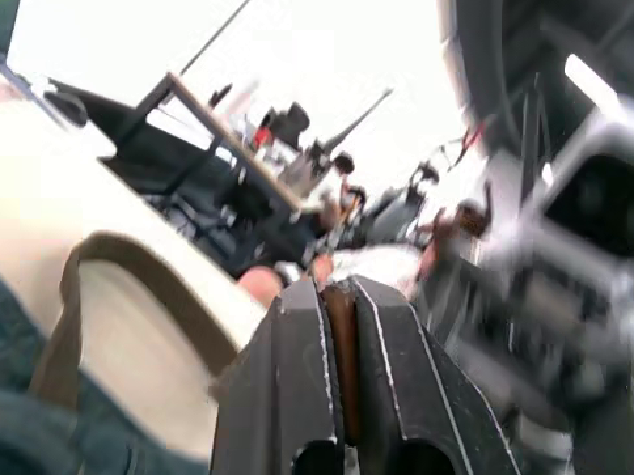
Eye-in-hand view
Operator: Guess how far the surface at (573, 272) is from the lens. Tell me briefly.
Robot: The camera depth at the surface at (573, 272) is 191 mm.
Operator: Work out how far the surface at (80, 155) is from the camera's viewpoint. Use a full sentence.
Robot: Seen from the camera, the surface at (80, 155) lies at a depth of 546 mm.
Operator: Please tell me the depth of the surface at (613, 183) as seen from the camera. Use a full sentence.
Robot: Relative to the camera, the surface at (613, 183) sits at a depth of 178 mm.
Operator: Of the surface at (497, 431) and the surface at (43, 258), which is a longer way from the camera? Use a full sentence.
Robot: From the camera's viewpoint, the farther of the surface at (497, 431) and the surface at (43, 258) is the surface at (43, 258).
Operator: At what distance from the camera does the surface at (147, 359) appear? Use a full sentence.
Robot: The distance from the camera to the surface at (147, 359) is 349 mm.
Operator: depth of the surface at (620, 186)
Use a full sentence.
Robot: Looking through the camera, the surface at (620, 186) is about 178 mm away.
